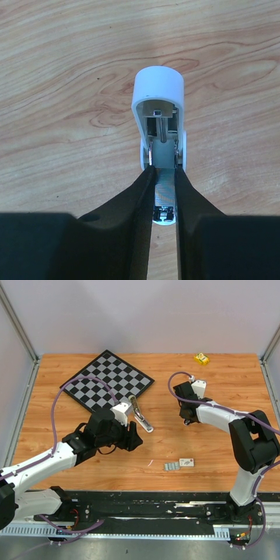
In a straight line, how far is the shiny metal tray at pixel (x=164, y=155) from the fingertips (cm)? A rough figure will do. Write numbers in words.
one centimetre
